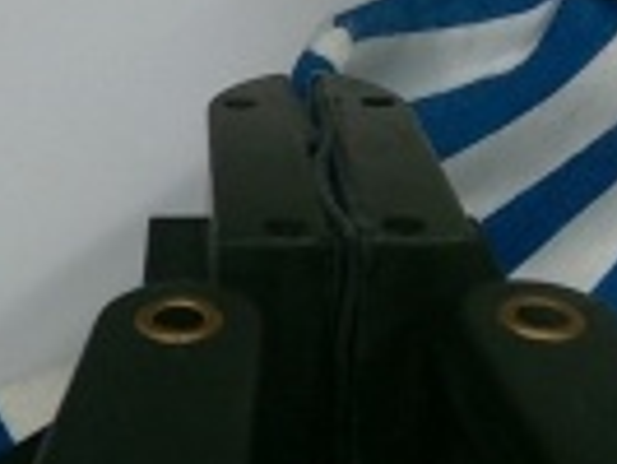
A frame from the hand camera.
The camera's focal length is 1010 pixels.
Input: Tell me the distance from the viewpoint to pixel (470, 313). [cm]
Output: 8 centimetres
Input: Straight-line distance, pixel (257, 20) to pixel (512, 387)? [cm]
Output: 14 centimetres
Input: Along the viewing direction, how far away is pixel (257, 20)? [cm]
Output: 20 centimetres
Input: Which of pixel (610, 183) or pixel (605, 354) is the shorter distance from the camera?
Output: Pixel (605, 354)
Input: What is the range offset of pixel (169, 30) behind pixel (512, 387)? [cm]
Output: 13 centimetres
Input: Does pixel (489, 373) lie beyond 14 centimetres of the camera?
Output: Nope
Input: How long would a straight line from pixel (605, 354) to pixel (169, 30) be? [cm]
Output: 15 centimetres
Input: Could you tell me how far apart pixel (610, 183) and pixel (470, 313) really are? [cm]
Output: 8 centimetres
